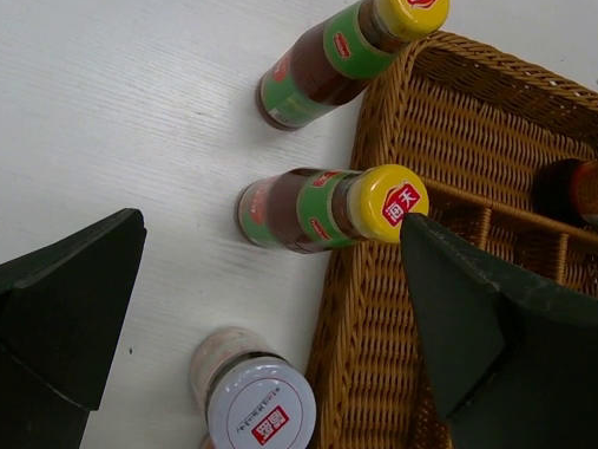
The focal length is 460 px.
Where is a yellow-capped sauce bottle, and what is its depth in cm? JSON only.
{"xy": [343, 52], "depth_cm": 24.8}
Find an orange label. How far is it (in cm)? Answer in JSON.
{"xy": [597, 180], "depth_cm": 38.5}
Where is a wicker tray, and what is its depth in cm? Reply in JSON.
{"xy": [464, 112], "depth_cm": 43.2}
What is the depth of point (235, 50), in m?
0.375
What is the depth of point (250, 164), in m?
0.369
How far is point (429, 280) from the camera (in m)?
0.117
